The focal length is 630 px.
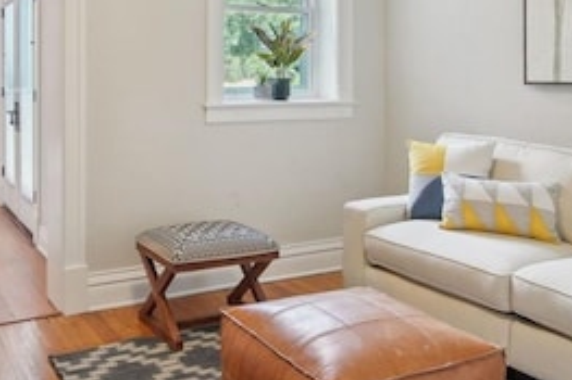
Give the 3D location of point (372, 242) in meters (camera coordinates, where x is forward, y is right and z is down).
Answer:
(3.31, 0.41, 0.24)

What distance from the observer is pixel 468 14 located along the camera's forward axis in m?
3.81

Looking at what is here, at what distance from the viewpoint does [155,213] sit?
354 cm

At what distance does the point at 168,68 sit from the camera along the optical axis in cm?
345

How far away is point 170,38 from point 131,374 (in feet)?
5.79

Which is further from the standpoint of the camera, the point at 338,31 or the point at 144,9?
the point at 338,31

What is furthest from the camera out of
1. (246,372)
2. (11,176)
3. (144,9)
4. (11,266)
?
(11,176)

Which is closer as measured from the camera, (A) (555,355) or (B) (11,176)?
(A) (555,355)

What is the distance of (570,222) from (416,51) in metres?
1.52

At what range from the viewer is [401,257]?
315 cm

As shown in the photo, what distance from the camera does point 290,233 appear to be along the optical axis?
13.5 feet

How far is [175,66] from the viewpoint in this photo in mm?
3466

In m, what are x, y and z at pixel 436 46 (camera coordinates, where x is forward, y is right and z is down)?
(4.02, 0.91, -0.91)

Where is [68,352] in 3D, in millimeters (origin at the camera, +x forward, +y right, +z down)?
(2871, -989, 725)

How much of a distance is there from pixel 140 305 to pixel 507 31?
2512 millimetres

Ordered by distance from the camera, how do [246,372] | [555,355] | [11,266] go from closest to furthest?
[246,372] → [555,355] → [11,266]

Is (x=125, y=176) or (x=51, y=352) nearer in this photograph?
(x=51, y=352)

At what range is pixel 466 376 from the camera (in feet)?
6.81

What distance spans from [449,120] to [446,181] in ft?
2.77

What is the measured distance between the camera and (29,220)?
4828mm

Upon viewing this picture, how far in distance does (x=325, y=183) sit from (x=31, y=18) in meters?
2.62

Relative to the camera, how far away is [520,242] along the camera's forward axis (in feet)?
9.93

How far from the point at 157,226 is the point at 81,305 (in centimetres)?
57
